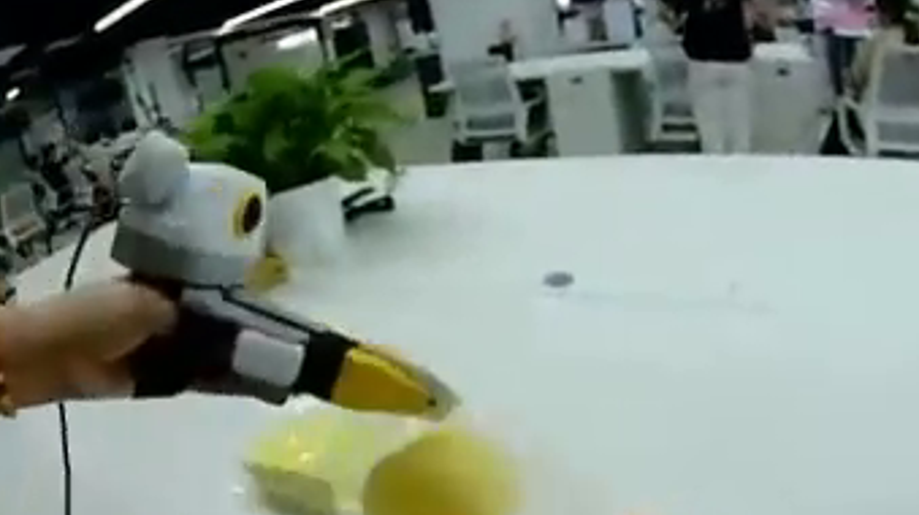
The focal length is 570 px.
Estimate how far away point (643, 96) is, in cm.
300.1
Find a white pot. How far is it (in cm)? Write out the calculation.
Position in the image: (307, 226)
Edge pixels: (306, 185), (306, 264)
Apparent size = 264 - 185 = 79 px
Actual size ≈ 12.5 cm
Depth = focal length × actual size / apparent size = 570 × 12.5 / 79 = 90.2 cm
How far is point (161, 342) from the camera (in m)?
0.277
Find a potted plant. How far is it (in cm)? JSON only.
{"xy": [302, 131], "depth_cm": 83.2}
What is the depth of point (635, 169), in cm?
100.8
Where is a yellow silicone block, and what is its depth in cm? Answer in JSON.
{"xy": [307, 464], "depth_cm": 40.5}
